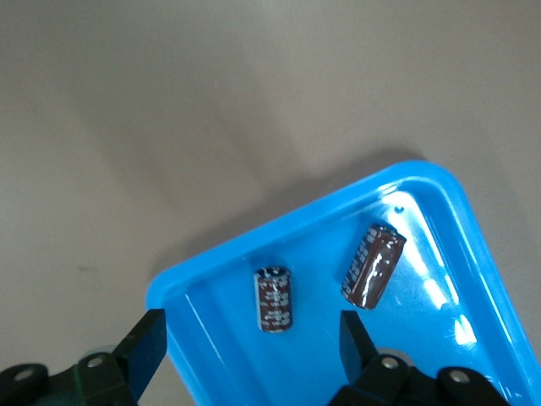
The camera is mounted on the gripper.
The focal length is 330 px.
Does the dark brown capacitor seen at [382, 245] fall inside the right half of the frame?
Answer:
yes
Which way does the dark brown capacitor travel if it's shoved outward, away from the photo's middle, right or left?
Answer:
right
